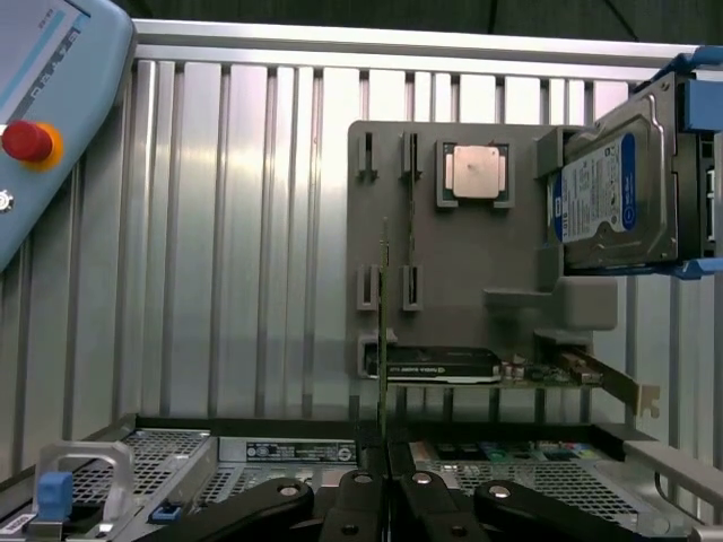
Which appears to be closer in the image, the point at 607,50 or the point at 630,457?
the point at 630,457

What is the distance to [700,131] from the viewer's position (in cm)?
23.2

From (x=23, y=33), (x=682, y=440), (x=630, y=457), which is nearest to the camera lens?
(x=630, y=457)

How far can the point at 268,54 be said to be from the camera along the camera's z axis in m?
0.382

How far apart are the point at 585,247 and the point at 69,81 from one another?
0.404 metres

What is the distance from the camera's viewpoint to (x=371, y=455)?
0.129 meters

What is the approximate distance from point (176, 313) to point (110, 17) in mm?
235

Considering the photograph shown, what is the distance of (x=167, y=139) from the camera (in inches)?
14.80

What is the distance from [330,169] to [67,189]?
22.2 centimetres

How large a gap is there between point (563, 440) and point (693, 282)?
18.5 cm

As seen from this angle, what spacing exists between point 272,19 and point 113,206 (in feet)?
3.610

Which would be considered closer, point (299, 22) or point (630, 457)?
point (630, 457)

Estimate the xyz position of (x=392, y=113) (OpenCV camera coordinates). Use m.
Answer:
(0.028, -0.141, 0.384)

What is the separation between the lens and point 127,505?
9.14 inches

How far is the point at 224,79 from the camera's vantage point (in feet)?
1.257

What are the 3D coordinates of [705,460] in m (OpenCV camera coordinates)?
(0.301, 0.161, 0.384)

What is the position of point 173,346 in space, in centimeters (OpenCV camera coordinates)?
(-15.6, 5.8, 37.0)

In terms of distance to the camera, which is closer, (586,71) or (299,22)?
(586,71)

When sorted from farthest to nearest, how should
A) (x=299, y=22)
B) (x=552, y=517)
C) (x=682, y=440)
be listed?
(x=299, y=22) > (x=682, y=440) > (x=552, y=517)

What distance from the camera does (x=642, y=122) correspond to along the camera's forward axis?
0.256 m

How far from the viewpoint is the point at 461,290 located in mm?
374

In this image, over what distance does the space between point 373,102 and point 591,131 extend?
0.175 m

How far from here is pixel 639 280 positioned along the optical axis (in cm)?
38.7
